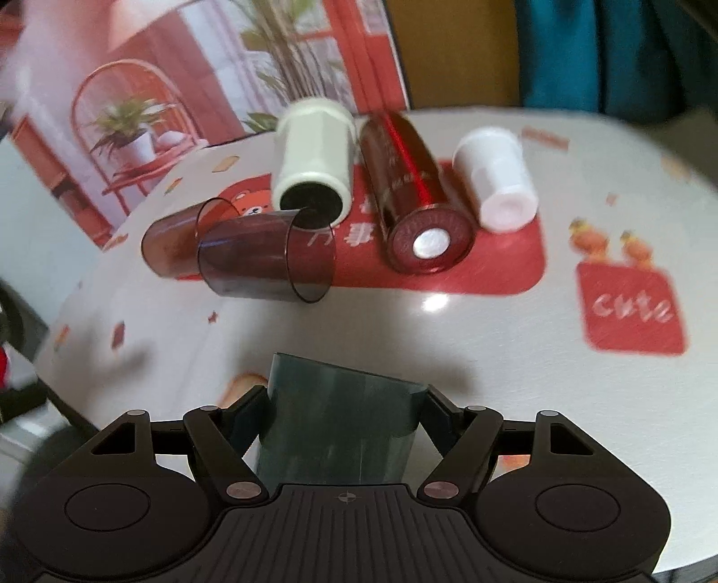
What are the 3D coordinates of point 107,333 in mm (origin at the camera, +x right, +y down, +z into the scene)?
(-278, 24, 325)

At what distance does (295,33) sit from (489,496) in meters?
0.746

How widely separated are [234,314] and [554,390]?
24.8 centimetres

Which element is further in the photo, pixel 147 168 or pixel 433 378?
pixel 147 168

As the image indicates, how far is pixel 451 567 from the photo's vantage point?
0.037m

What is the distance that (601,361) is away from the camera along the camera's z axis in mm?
164

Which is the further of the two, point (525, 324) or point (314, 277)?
point (314, 277)

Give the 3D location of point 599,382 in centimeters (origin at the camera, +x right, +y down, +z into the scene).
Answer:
(15.8, 4.3, 15.8)

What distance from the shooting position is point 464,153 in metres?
0.238

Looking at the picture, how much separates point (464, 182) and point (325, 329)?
162 millimetres

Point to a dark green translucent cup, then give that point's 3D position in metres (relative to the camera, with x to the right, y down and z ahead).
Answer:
[339,426], at (-0.001, 0.042, 0.118)

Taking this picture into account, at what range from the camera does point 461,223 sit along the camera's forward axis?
0.206m

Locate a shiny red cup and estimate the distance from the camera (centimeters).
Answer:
(413, 193), 21.2 centimeters

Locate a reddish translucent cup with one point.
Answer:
(168, 245)

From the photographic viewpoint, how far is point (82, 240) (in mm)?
1045

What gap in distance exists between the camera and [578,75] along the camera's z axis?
0.274 meters

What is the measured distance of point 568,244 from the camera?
21.9cm

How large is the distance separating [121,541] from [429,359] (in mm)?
192

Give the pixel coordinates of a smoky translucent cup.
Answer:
(265, 263)

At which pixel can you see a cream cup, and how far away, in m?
(314, 159), 0.257 m

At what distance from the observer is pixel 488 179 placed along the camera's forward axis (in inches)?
8.53

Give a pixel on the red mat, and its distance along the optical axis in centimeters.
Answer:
(507, 265), 22.6 centimeters

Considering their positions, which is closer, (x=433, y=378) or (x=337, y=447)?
(x=337, y=447)
